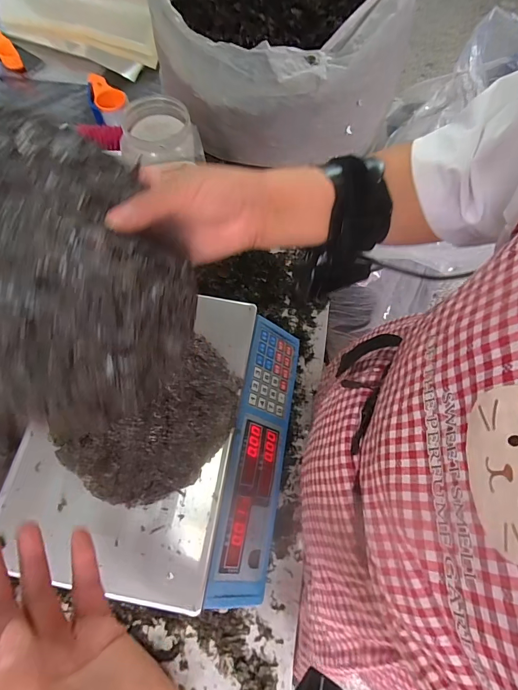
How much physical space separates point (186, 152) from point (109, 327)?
0.49m

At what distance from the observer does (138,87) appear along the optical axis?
3.200ft

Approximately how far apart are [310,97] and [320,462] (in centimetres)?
57.6

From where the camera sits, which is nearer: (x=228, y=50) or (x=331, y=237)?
(x=331, y=237)

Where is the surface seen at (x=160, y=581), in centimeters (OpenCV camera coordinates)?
(-9.5, 22.4, 36.8)

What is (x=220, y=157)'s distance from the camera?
0.80m

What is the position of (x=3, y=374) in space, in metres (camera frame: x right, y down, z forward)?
(-0.115, 0.013, 0.164)

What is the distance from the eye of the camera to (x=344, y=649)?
35.8cm

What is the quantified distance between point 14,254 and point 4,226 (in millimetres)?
16

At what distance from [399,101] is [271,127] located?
618 mm

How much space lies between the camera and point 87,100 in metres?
0.94

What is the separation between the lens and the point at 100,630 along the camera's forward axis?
0.22 meters

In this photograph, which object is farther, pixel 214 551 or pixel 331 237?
pixel 214 551

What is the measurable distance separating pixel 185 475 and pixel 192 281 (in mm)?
221

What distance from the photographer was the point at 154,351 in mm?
232

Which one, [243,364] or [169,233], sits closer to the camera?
[169,233]

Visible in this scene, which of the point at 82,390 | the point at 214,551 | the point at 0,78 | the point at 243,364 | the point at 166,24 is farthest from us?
the point at 0,78

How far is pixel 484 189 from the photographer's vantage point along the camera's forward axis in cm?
27.2

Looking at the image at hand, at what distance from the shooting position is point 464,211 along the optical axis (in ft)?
0.94

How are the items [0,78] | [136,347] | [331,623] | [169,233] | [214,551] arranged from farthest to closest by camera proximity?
[0,78]
[214,551]
[331,623]
[169,233]
[136,347]

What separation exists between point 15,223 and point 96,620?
23.0 centimetres

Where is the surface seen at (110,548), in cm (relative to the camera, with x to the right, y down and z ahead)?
(-14.7, 19.8, 37.4)

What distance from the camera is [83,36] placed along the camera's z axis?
0.95 m
